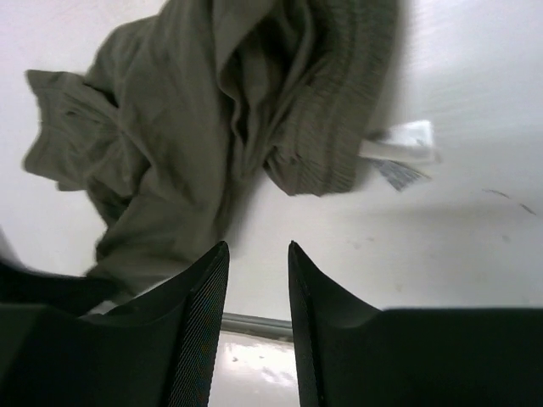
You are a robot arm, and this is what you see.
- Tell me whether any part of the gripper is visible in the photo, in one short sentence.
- Yes, black gripper fingers are visible at the bottom of the photo.
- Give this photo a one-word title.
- Fabric
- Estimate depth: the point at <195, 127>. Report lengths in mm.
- The point at <195, 127> sits about 269 mm away.
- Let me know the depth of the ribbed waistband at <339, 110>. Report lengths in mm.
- Looks like 217 mm.
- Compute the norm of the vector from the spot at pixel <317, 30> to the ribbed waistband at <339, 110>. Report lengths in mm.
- About 62 mm, straight-line.
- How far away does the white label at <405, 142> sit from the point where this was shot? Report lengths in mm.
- About 248 mm from the camera.
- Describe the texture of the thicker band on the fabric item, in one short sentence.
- The thicker band has a ribbed texture of fine parallel lines.
